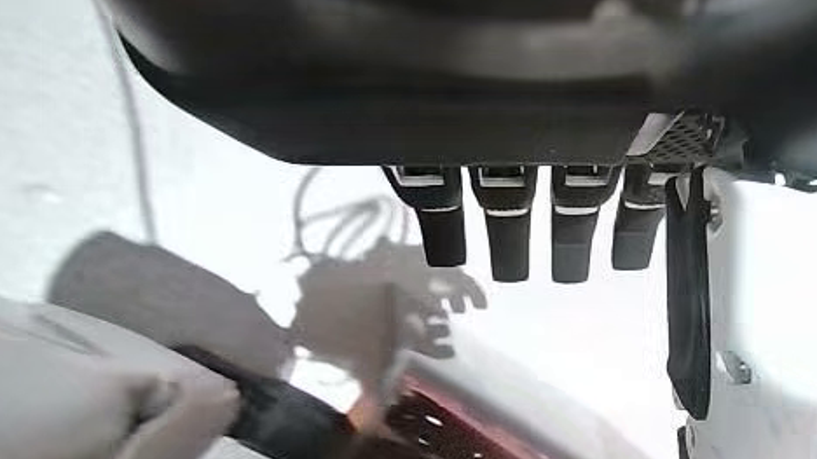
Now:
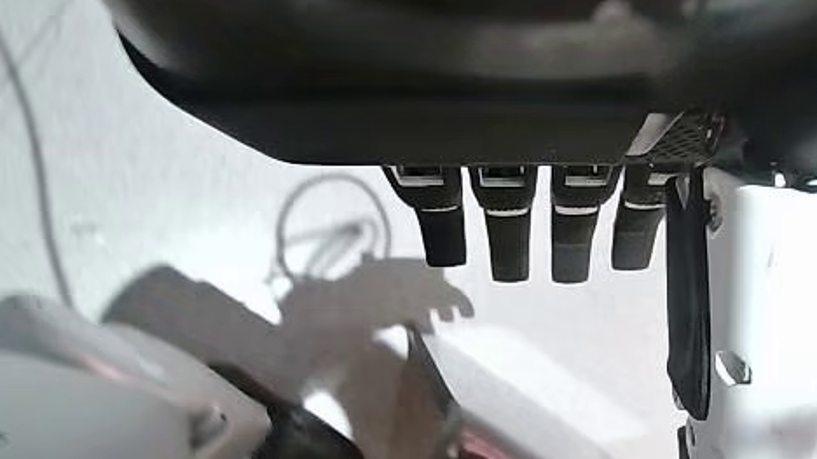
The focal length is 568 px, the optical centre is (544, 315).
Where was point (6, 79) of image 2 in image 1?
out of view
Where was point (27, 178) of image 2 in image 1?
out of view
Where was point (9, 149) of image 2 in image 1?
out of view
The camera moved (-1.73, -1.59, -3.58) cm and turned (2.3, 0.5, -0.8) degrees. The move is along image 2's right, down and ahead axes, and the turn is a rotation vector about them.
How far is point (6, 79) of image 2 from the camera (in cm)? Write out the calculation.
Same point in image 1: out of view, so can't triangulate
Depth by eye ≈ 50.0 cm
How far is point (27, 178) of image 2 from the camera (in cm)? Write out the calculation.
Same point in image 1: out of view, so can't triangulate
Depth by eye ≈ 50.4 cm
